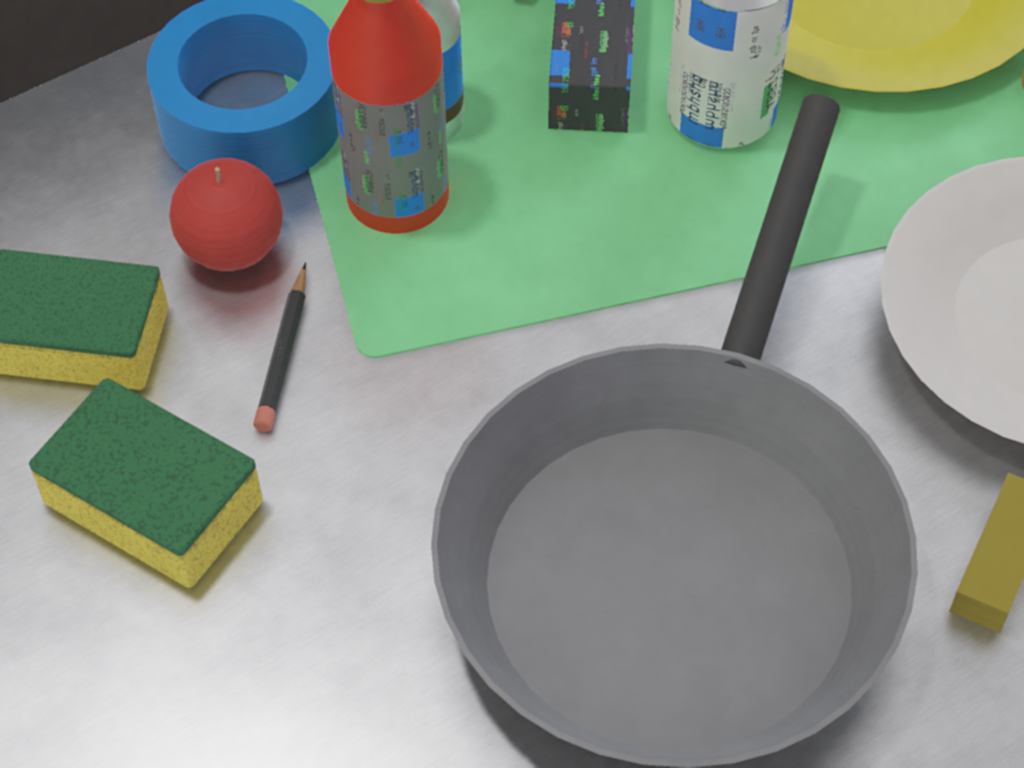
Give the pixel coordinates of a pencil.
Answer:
[281, 354]

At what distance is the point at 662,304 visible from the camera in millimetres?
1133

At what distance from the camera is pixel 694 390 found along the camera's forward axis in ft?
3.512

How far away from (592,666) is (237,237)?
12.25 inches

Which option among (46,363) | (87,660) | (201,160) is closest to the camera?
(87,660)

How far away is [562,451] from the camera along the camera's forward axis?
1.071m

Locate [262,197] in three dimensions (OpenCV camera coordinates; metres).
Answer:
(-0.138, -0.103, 1.115)

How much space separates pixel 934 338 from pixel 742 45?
194 millimetres

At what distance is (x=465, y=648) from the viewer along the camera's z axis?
0.963 meters

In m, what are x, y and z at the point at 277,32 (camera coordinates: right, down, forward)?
(-0.140, -0.210, 1.202)

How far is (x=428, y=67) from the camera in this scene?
106.3 centimetres

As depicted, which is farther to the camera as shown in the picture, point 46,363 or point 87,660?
point 46,363

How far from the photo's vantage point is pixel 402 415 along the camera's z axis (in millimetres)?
1092

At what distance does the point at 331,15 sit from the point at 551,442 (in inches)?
13.87

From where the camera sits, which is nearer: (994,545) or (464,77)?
(994,545)

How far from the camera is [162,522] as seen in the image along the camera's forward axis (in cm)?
101.0

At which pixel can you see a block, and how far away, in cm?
[995, 562], 101.3 cm

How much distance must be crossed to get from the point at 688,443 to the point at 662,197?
17.2 cm

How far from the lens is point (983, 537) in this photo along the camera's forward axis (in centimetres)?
102.2
